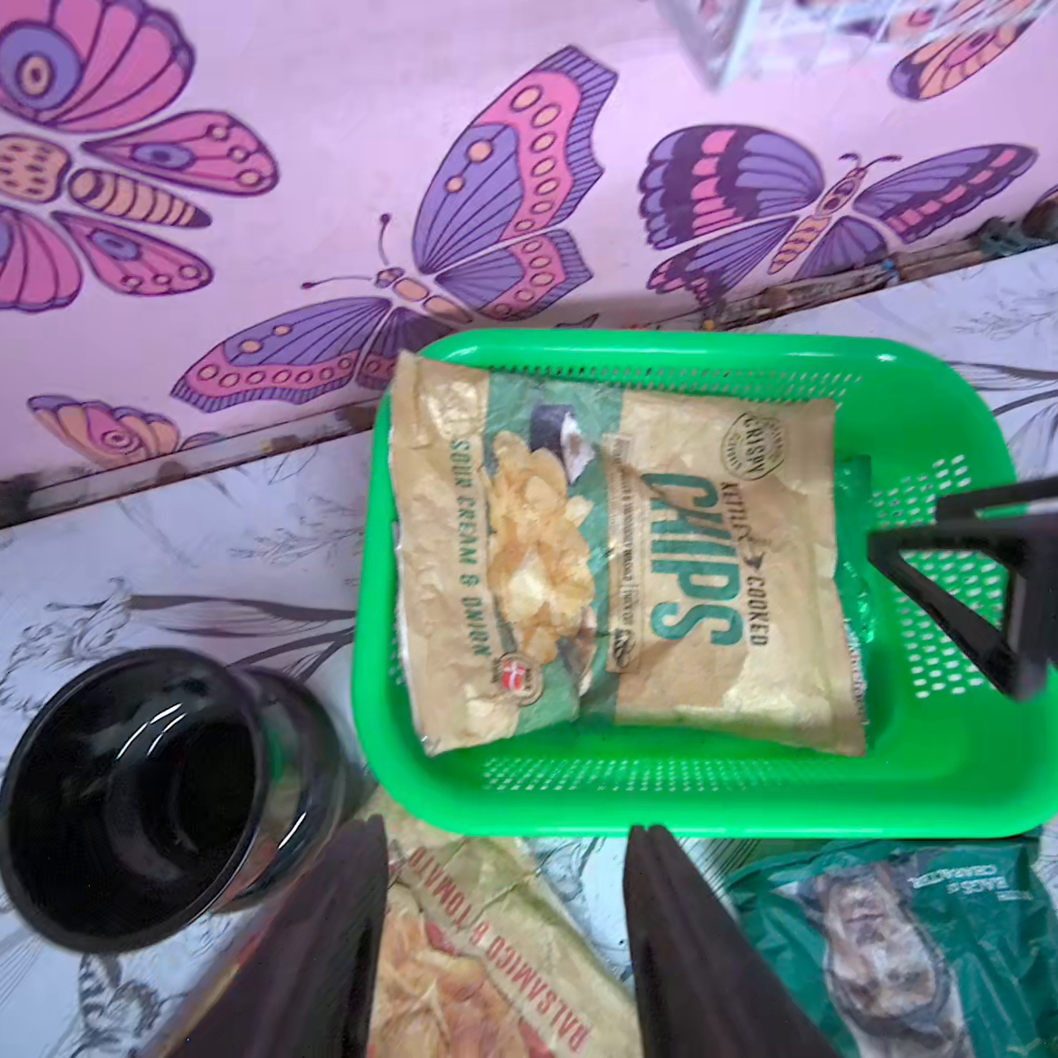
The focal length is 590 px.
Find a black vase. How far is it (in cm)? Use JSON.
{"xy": [169, 806], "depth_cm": 26.5}
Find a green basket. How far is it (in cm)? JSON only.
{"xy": [969, 765], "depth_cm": 32.2}
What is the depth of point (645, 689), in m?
0.345
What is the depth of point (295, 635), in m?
0.397
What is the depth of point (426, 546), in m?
0.322
